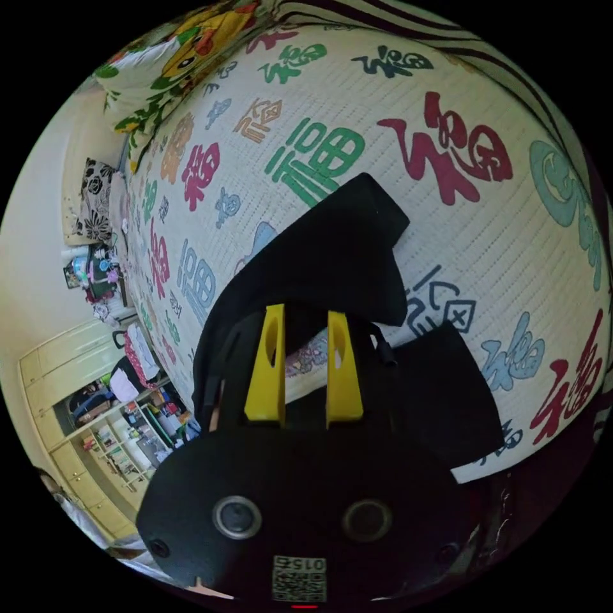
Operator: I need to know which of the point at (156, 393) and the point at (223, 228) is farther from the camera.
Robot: The point at (156, 393)
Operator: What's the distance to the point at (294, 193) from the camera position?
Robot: 20.0 centimeters
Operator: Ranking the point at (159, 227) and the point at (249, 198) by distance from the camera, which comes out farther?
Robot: The point at (159, 227)
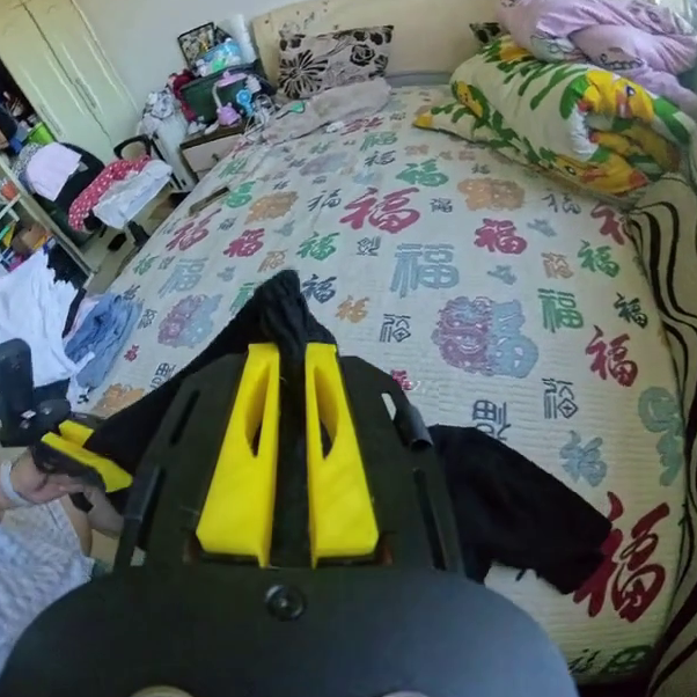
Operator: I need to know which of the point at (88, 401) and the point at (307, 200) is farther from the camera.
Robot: The point at (307, 200)
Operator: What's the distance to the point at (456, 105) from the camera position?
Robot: 126.2 centimeters
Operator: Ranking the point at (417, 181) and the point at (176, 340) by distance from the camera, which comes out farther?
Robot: The point at (417, 181)
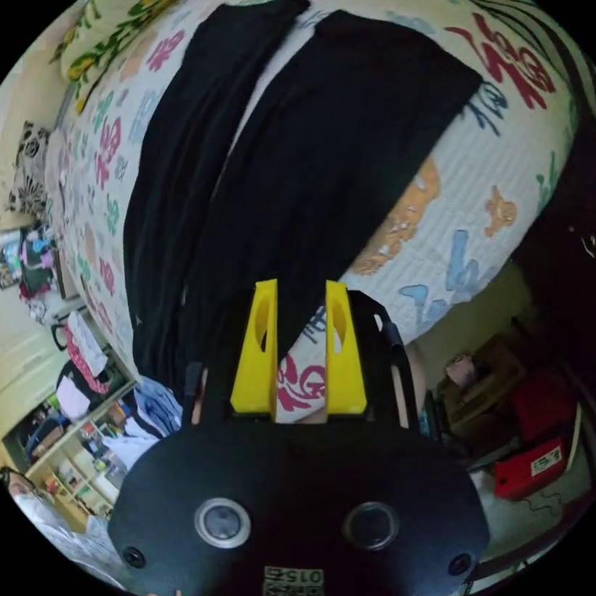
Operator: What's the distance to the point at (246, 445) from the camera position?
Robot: 4.6 centimeters
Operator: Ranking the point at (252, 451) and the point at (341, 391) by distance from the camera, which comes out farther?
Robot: The point at (341, 391)
